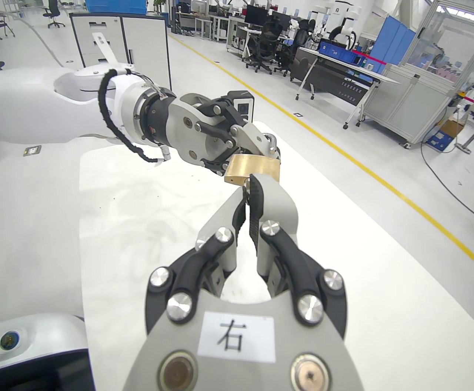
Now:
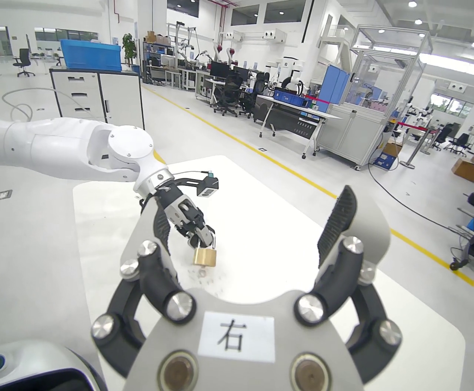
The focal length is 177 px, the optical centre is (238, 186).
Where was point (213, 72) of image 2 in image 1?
[248, 19]
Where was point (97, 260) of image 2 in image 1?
[100, 254]
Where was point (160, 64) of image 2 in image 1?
[190, 11]
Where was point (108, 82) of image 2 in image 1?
[132, 27]
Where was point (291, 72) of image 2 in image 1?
[343, 20]
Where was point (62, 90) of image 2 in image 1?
[84, 37]
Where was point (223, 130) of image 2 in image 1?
[255, 89]
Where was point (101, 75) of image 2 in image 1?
[124, 20]
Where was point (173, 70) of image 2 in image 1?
[204, 17]
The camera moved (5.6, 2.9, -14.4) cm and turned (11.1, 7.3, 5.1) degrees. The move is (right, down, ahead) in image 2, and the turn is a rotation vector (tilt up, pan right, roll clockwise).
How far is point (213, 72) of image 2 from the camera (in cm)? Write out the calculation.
Same point in image 1: (248, 19)
Lens distortion: too large to triangulate
Depth ≈ 469.4 cm
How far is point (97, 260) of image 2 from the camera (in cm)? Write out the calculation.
Same point in image 1: (100, 254)
Lens distortion: too large to triangulate
Depth ≈ 38.0 cm
